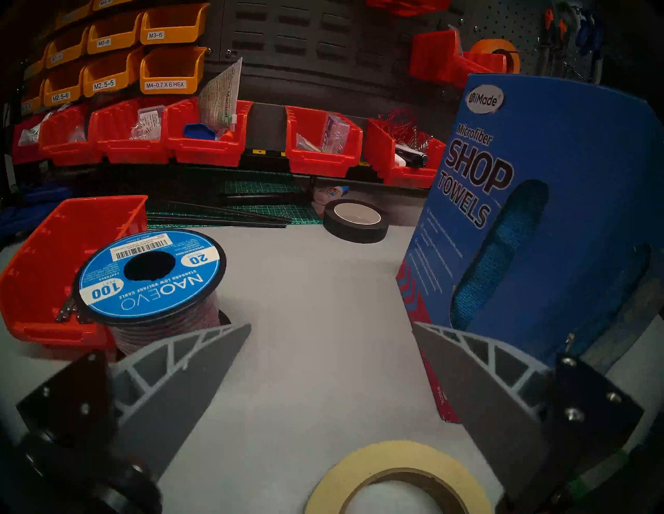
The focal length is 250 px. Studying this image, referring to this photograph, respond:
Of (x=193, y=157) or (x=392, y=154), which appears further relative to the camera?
(x=392, y=154)

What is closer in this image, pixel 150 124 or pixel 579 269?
pixel 579 269

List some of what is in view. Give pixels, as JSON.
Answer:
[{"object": "wire spool", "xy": [151, 276]}]

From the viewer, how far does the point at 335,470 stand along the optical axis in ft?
0.421

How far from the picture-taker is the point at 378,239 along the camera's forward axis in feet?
1.306

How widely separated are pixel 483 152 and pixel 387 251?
0.722 ft

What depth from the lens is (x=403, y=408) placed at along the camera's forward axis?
188 millimetres

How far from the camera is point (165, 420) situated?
0.195 ft

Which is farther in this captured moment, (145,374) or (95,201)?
(95,201)

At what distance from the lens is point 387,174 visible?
0.377 m

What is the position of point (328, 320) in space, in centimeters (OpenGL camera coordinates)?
(-0.2, -6.3, -25.2)

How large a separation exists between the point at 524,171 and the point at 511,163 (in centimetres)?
1.4

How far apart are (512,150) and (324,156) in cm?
24.2

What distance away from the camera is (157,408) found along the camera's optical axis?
0.187ft

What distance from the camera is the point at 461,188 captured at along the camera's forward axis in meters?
0.201

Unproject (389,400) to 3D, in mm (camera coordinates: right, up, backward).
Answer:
(47, -114, -192)

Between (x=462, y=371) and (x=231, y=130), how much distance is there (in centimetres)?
37.0

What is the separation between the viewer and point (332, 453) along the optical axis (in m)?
0.155
